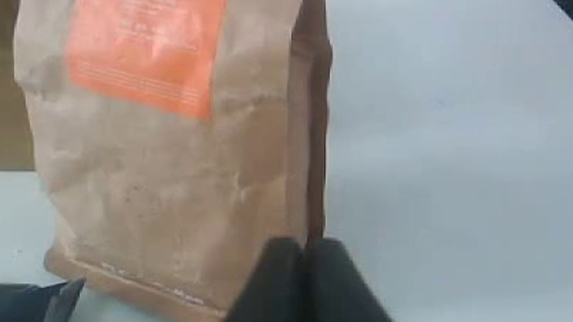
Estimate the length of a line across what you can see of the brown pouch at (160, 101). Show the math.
Actual size ≈ 13.4 cm
Endpoints: (26, 95), (326, 109)
Size in pixels = √((326 − 26)² + (109 − 95)²) = 300 px
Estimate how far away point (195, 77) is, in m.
0.26
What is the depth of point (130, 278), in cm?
33.4
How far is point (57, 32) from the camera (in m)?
0.29
